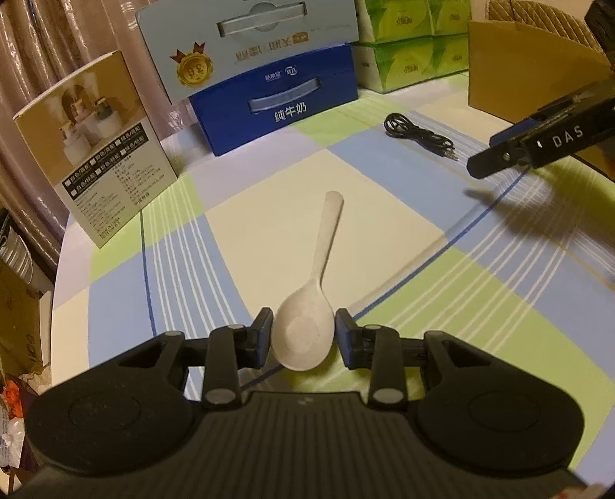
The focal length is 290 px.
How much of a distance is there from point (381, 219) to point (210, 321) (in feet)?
0.48

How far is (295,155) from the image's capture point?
30.5 cm

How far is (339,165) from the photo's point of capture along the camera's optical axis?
0.28m

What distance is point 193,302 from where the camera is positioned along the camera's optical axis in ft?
0.65

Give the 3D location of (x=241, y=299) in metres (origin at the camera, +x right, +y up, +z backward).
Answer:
(-0.045, -0.037, -0.193)

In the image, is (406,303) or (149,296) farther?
(149,296)

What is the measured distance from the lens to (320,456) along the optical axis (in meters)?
0.04

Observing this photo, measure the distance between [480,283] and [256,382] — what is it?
0.15 metres

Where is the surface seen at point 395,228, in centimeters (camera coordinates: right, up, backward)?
(6.8, 1.2, -20.8)

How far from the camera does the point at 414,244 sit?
0.640 feet

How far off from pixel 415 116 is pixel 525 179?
0.544ft

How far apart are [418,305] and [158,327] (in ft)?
0.60

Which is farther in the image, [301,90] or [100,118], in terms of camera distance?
[301,90]

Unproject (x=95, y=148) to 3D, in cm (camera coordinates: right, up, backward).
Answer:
(-21.6, 10.0, -22.5)

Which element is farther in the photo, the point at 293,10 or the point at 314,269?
the point at 293,10

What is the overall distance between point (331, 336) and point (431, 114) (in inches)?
12.52

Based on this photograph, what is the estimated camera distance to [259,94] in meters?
0.32

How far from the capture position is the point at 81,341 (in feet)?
0.61

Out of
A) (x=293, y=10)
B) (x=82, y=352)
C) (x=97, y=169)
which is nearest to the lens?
(x=82, y=352)

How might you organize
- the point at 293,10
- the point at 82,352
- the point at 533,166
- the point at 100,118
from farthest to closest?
1. the point at 293,10
2. the point at 100,118
3. the point at 82,352
4. the point at 533,166

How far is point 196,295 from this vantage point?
0.20 metres

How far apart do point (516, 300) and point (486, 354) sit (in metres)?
0.11

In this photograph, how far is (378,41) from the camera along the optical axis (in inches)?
12.81
